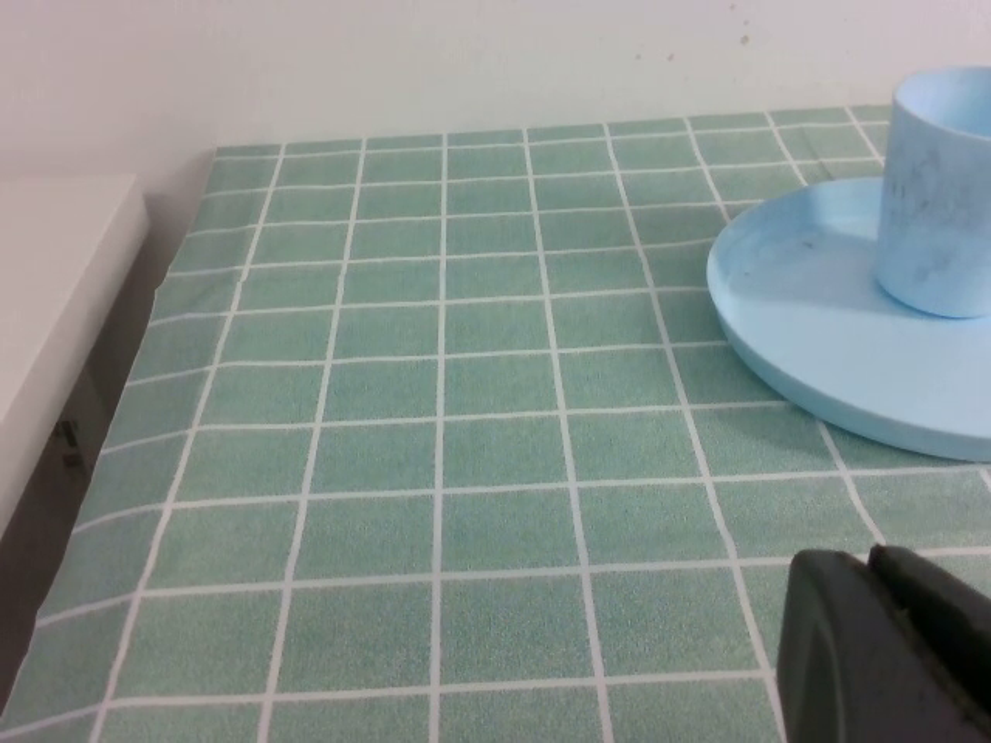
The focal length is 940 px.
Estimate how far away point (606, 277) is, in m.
0.45
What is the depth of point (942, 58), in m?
0.59
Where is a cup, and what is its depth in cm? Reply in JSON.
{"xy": [934, 232], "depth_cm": 38.5}
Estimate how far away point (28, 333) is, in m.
0.42
